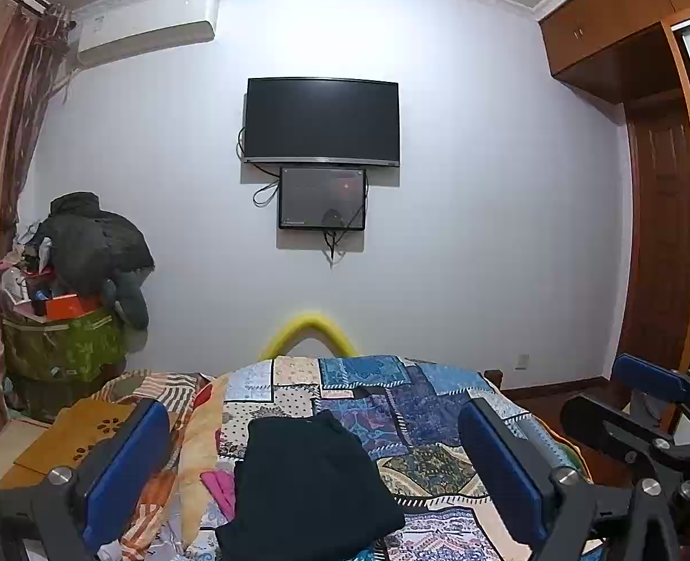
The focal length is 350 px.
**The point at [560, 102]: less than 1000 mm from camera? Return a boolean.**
false

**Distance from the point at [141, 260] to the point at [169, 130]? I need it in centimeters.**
Best guess: 67.4 cm.

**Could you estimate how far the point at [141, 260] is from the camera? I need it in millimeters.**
1500 mm from the camera.

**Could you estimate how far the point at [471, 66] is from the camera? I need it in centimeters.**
Roughly 161.2 cm from the viewpoint.

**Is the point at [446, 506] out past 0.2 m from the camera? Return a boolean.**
true

